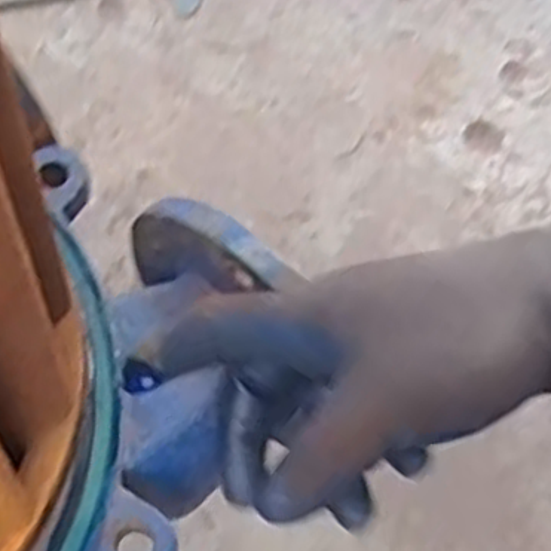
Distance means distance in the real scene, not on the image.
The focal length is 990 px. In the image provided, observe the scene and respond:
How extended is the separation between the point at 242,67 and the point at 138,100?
0.410 ft

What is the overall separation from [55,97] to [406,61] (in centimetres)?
39.3

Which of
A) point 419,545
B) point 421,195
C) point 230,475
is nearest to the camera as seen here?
point 230,475

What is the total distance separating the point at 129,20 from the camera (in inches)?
45.25

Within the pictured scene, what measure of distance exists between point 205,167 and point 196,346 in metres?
0.668

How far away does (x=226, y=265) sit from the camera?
0.519 metres

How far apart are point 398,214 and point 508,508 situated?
0.312 m

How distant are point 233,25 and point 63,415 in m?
0.778

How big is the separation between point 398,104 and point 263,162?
0.164m

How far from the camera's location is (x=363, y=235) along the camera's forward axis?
1009 millimetres

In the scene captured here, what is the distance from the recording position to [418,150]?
107.1 cm

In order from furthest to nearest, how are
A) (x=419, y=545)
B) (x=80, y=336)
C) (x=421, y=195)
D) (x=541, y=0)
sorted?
(x=541, y=0) > (x=421, y=195) > (x=419, y=545) > (x=80, y=336)

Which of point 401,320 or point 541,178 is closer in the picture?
point 401,320

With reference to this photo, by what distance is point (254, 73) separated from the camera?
1120 mm

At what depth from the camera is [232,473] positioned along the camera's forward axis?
0.417 meters

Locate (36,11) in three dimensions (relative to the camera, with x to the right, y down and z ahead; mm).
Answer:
(-289, -320, 1174)

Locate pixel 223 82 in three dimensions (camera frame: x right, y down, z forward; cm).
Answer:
(-5.9, -21.7, 111.3)

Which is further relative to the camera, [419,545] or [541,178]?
[541,178]

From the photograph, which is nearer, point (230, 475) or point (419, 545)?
point (230, 475)

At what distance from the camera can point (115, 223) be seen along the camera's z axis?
1.018 meters

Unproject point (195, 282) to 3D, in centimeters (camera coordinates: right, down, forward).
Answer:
(-4.5, 0.4, 55.5)

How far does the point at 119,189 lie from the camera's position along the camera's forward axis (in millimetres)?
1041

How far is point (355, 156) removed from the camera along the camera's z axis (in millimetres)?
1066
